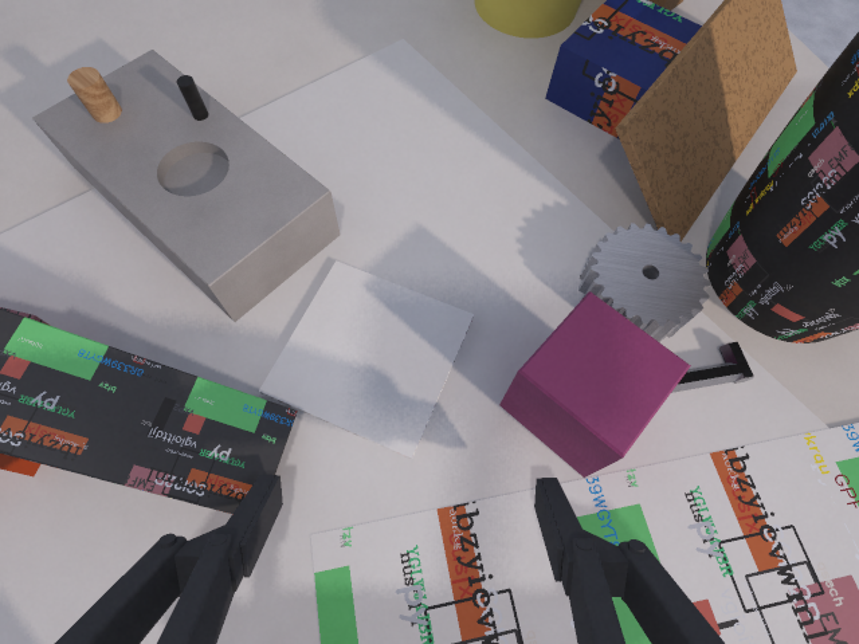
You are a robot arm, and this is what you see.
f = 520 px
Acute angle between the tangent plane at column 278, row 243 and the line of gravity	0 deg
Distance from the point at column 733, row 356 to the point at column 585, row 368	3.6 in
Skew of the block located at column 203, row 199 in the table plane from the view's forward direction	52 deg
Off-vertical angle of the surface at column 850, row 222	3 deg
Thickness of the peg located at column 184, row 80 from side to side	0.3 in
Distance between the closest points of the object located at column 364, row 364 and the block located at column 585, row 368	1.0 in
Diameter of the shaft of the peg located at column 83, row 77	0.5 in
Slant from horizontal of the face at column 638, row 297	0 deg
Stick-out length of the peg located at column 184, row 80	0.8 in
